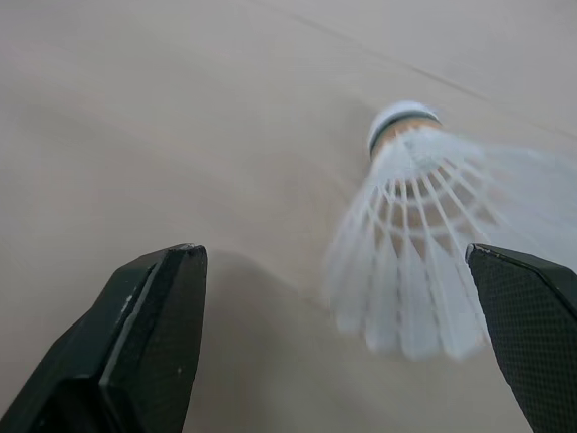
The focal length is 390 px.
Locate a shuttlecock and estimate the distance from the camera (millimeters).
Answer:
[418,247], 120 millimeters

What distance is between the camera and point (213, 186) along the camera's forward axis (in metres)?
0.118

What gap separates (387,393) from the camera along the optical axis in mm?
91

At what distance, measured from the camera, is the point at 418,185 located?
131 millimetres

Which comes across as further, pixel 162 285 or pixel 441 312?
pixel 441 312

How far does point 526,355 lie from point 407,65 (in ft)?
0.451

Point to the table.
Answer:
(177,97)

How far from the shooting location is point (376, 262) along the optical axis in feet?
0.378

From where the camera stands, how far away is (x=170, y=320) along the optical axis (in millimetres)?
71

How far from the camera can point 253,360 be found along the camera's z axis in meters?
0.091

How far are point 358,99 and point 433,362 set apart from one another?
10.0 centimetres

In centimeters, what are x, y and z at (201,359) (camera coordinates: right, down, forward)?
(-2.0, 3.2, 8.9)

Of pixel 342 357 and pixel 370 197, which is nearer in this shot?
pixel 342 357

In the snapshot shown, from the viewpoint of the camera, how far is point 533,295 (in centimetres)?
7.2

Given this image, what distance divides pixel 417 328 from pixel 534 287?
3.8 centimetres

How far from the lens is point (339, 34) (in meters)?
0.183

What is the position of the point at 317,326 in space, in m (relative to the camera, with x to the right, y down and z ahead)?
(0.008, 0.028, 0.099)

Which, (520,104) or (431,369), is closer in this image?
(431,369)

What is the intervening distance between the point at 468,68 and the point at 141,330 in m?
0.181
